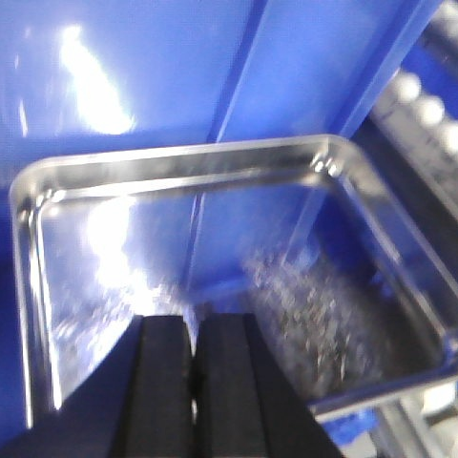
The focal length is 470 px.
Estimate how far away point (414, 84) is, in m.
0.444
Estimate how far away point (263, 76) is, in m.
0.297
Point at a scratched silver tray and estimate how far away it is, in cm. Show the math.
Pixel: (93, 258)
Edge pixels: (19, 299), (444, 268)
Size in the image = √((444 - 19)² + (299 - 268)²) = 426 px
Real size ≈ 25.2 cm
Distance = focal length × real size / size in the image = 470 × 25.2 / 426 = 27.8 cm
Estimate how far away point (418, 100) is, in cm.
43.7
